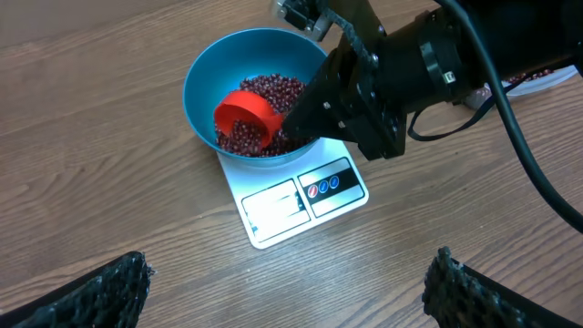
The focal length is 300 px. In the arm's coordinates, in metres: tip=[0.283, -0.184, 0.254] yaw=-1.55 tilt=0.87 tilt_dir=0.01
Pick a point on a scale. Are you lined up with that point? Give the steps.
Scale: pixel (291, 205)
Spot straight below the gripper: (286, 288)
Gap right in the image ≈ 0.005 m
Gap up in the image ≈ 0.091 m
Image right, in the arm's axes = (cos(yaw), sin(yaw)) = (cos(-1.55), sin(-1.55)) = (0.021, -1.000)
Image up, in the arm's axes = (-sin(yaw), cos(yaw)) = (1.000, 0.021)
Move = gap right × image right + gap up × image up = 0.005 × (0.021, -1.000) + 0.091 × (1.000, 0.021) = (0.091, -0.003) m
New position = tip + move = (0.283, -0.184) + (0.091, -0.003) = (0.374, -0.187) m
Distance to move = √(0.091² + (-0.003)²) = 0.091 m
Lined up (within 0.02 m)? 0.091 ≥ 0.02, so no
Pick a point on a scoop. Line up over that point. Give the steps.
Scoop: pixel (243, 116)
Spot straight below the gripper: (286, 288)
Gap right in the image ≈ -0.047 m
Gap up in the image ≈ 0.156 m
Image right, in the arm's axes = (cos(yaw), sin(yaw)) = (cos(-1.55), sin(-1.55)) = (0.021, -1.000)
Image up, in the arm's axes = (-sin(yaw), cos(yaw)) = (1.000, 0.021)
Move = gap right × image right + gap up × image up = -0.047 × (0.021, -1.000) + 0.156 × (1.000, 0.021) = (0.155, 0.050) m
New position = tip + move = (0.283, -0.184) + (0.155, 0.050) = (0.438, -0.134) m
Distance to move = √(0.155² + 0.050²) = 0.163 m
Lined up before moving (within 0.02 m)? 0.163 ≥ 0.02, so no
